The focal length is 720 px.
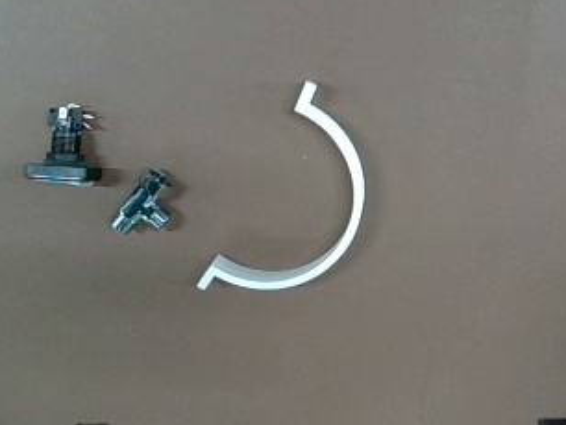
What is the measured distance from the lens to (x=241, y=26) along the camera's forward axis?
577 mm

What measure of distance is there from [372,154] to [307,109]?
65 mm

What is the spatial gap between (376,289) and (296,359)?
9.5cm

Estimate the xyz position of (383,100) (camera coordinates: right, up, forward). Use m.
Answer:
(0.082, 0.091, 0.574)

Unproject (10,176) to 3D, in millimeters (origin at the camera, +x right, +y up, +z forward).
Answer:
(-228, 32, 636)

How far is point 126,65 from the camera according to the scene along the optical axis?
0.599 meters

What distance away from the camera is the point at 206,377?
0.653 meters

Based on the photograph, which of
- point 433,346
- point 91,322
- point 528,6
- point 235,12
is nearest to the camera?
point 528,6

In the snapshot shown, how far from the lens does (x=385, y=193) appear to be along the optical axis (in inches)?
23.26

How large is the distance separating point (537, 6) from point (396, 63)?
0.120m

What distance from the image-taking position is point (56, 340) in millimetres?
666

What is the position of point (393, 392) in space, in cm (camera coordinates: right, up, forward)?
(9.7, -15.7, 63.1)

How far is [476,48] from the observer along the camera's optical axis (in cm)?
55.3

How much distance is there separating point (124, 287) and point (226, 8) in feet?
0.833

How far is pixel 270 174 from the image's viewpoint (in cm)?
60.2

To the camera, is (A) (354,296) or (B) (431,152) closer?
(B) (431,152)

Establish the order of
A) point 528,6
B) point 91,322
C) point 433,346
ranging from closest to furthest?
point 528,6, point 433,346, point 91,322

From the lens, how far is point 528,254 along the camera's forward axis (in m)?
0.585

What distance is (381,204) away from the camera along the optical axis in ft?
1.947

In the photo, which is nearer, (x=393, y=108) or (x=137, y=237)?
(x=393, y=108)

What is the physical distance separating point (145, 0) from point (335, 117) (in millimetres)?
179

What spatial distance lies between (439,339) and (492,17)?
27.4 centimetres

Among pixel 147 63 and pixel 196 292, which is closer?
pixel 147 63
